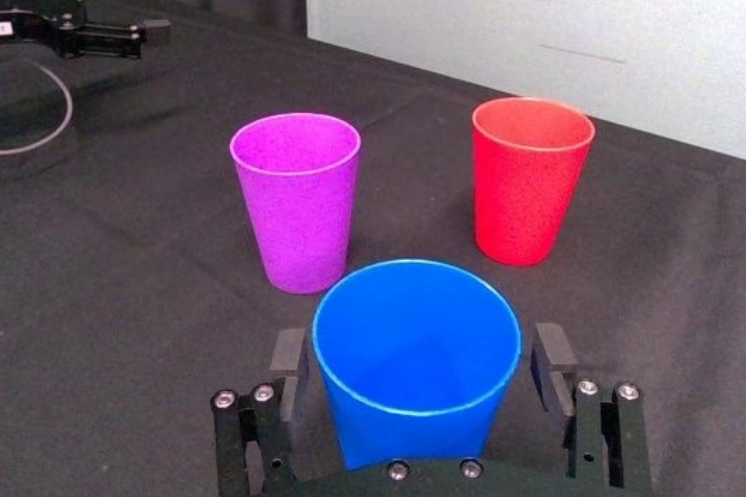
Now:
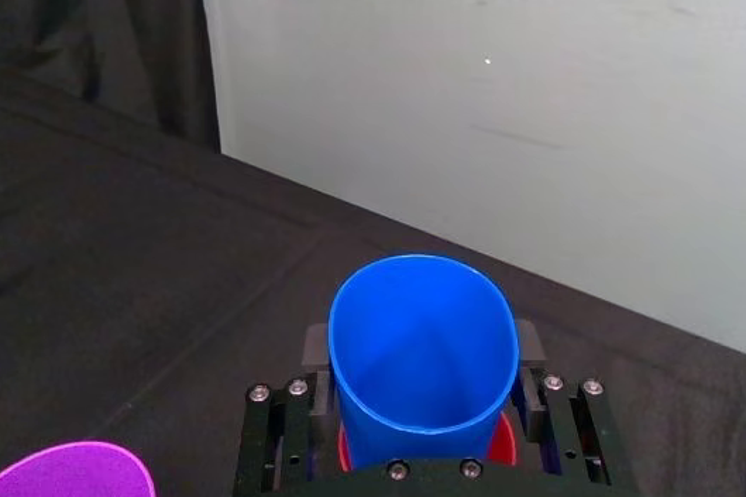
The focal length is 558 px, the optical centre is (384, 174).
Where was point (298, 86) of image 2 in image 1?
[382, 17]
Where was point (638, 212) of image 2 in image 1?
[691, 117]
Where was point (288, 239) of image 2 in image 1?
[396, 92]
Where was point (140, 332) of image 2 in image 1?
hidden
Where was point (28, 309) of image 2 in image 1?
[206, 122]
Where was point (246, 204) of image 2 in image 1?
[358, 72]
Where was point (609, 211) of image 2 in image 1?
[665, 117]
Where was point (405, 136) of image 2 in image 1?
[478, 58]
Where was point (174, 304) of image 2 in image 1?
hidden
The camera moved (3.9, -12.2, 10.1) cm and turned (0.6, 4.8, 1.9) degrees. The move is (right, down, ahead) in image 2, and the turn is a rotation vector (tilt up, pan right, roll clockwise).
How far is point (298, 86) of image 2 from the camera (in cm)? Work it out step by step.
Match in image 1: (382, 17)
Lens distortion: small
Without the rotation = (382, 17) rotated by (-0.6, -4.8, -1.9) degrees = (330, 24)
Parallax in y = 24 - 86 = -62 px
Pixels from centre = 24 - 174 = -150 px
Depth = (focal length * move down - pixels from centre * move ahead) / parallax = (558 * (-12.2) - (-150) * 10.1) / (-62) = (-6807.6 - (-1515)) / (-62) = -5292.6 / (-62) = 85.4 cm
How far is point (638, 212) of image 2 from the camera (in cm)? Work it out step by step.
Match in image 1: (691, 117)
Lens distortion: small
Without the rotation = (691, 117) rotated by (-0.6, -4.8, -1.9) degrees = (631, 116)
Parallax in y = 116 - 212 = -96 px
Pixels from centre = 116 - 174 = -58 px
Depth = (focal length * move down - pixels from centre * move ahead) / parallax = (558 * (-12.2) - (-58) * 10.1) / (-96) = (-6807.6 - (-585.8)) / (-96) = -6221.8 / (-96) = 64.8 cm
